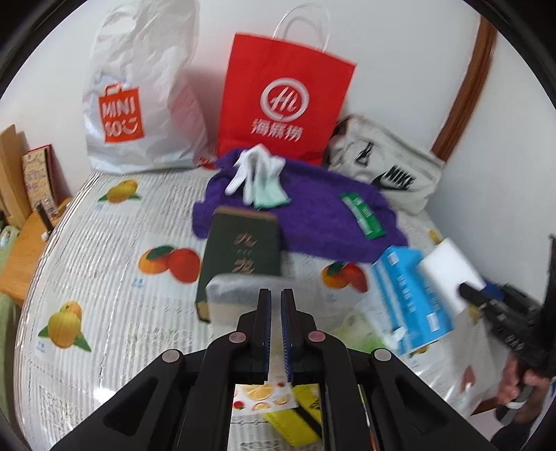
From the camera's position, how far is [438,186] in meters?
0.602

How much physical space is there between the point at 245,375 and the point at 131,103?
1.149 ft

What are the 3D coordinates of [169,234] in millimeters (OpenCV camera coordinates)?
(-146, -9, 272)

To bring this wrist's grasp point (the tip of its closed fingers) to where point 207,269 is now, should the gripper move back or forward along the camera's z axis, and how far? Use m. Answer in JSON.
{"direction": "forward", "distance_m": 0.057}

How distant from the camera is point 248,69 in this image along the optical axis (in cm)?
28.0

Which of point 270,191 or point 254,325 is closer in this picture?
point 254,325

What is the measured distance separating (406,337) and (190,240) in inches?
12.90

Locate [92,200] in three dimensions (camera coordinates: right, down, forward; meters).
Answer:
(-0.315, -0.070, 0.265)

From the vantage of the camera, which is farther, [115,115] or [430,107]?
[430,107]

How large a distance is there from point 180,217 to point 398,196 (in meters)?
0.492

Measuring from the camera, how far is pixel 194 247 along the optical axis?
271 mm

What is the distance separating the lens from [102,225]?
24.6cm

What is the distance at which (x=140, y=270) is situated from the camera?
226 millimetres

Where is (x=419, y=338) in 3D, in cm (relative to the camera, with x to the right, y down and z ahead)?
(18.6, 12.4, 20.6)

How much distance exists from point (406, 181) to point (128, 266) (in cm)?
58.5

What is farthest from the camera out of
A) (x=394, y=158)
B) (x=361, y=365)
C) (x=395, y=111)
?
(x=395, y=111)

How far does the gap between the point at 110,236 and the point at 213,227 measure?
17.1 cm

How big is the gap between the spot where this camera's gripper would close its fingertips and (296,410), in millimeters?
126

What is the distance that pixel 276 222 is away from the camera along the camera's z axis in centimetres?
24.9

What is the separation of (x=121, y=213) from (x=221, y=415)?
333mm

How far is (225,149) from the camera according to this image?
405 mm

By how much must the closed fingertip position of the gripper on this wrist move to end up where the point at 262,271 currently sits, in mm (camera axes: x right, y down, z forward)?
(-11, -6, 69)

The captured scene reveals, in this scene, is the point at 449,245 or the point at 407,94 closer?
the point at 449,245

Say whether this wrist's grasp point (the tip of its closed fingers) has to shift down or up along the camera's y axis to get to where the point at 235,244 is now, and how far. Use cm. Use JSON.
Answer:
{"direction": "up", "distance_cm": 3.2}

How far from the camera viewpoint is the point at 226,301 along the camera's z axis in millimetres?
169

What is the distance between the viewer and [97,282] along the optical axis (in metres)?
0.194

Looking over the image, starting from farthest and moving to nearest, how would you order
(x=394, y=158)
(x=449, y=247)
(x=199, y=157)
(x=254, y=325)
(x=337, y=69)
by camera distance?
(x=394, y=158)
(x=199, y=157)
(x=337, y=69)
(x=449, y=247)
(x=254, y=325)
